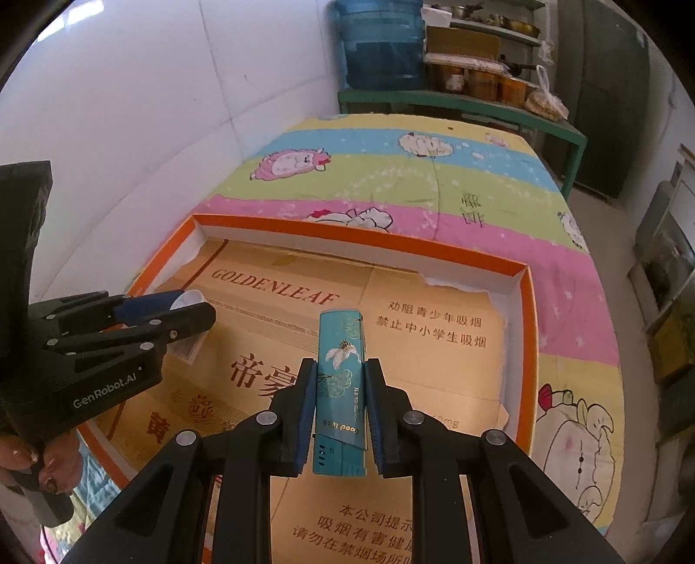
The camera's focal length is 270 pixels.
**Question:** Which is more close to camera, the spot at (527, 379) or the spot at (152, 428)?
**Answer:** The spot at (527, 379).

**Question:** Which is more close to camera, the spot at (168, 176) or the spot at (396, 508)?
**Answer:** The spot at (396, 508).

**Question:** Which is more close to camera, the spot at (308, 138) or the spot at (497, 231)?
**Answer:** The spot at (497, 231).

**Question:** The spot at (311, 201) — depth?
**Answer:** About 27.4 cm.

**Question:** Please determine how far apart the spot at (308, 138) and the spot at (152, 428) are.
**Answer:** About 47.2 cm.

